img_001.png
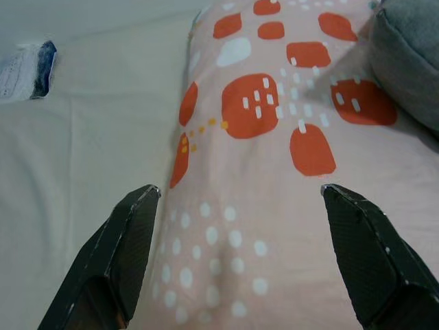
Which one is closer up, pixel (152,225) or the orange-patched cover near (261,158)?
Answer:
pixel (152,225)
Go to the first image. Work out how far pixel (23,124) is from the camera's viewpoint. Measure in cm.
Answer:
60.3
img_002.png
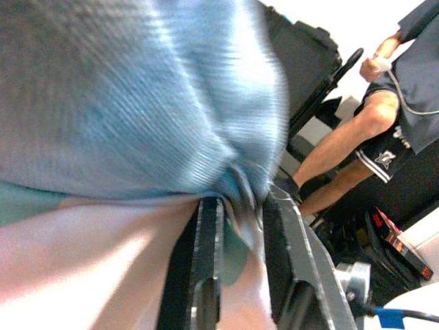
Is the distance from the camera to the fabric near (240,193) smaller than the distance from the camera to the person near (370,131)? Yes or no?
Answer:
Yes.
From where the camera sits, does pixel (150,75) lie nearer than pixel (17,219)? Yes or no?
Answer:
Yes.
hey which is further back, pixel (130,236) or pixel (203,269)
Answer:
pixel (130,236)
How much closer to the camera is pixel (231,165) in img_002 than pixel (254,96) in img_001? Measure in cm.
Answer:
22.6
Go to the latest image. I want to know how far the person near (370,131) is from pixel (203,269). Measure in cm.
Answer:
98.0
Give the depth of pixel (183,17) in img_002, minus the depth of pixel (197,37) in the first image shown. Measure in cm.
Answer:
-39.7
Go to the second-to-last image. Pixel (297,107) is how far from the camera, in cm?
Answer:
29.4
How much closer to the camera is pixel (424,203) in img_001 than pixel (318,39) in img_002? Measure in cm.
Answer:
68.7
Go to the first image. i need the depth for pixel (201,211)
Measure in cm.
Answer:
25.9
